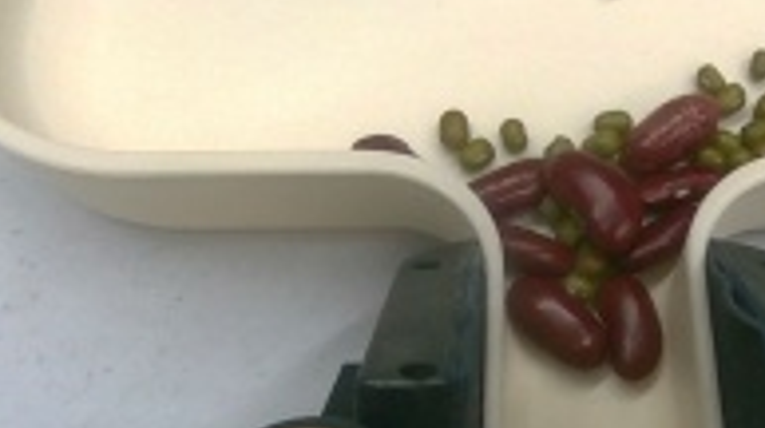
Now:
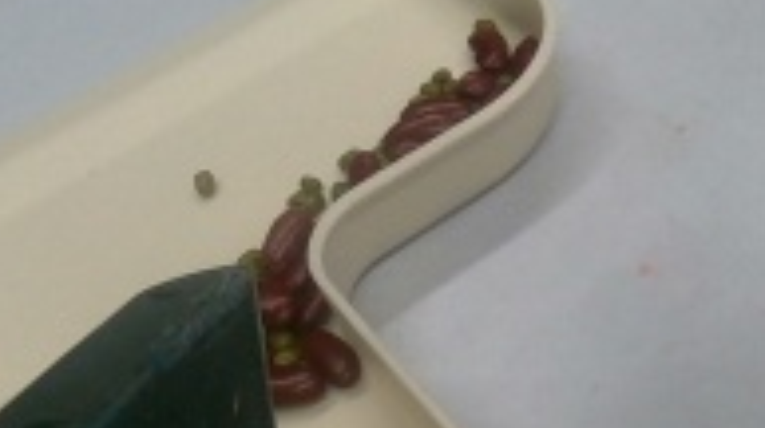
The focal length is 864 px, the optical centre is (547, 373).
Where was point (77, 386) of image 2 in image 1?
on the gripper
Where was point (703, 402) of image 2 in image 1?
out of view
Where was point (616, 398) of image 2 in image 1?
out of view
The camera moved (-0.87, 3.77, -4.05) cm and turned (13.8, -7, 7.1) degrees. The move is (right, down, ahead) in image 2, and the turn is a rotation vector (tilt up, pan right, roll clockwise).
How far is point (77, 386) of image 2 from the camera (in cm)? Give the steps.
Match in image 1: it moves with the camera, so can't triangulate
Depth: about 7.5 cm
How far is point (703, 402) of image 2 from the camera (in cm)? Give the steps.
Match in image 1: out of view, so can't triangulate
Depth: about 14.5 cm
